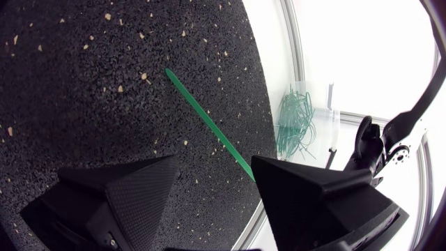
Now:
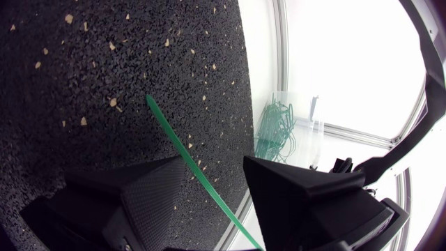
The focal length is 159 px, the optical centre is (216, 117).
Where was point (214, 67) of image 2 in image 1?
[225, 54]
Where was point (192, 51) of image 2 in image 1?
[205, 40]
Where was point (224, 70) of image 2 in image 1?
[236, 57]
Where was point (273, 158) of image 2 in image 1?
[295, 147]
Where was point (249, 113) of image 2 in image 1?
[265, 99]
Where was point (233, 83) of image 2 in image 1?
[245, 69]
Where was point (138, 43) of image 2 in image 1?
[161, 34]
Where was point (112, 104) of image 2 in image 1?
[143, 77]
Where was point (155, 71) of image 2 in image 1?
[175, 54]
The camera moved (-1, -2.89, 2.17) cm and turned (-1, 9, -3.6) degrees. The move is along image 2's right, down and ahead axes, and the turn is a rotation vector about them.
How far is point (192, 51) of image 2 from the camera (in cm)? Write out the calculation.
In image 1: (205, 40)
Lens distortion: too large to triangulate
Estimated depth ~ 12.9 cm
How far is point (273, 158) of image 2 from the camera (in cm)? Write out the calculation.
In image 1: (295, 147)
Lens distortion: too large to triangulate
Estimated depth ~ 37.8 cm
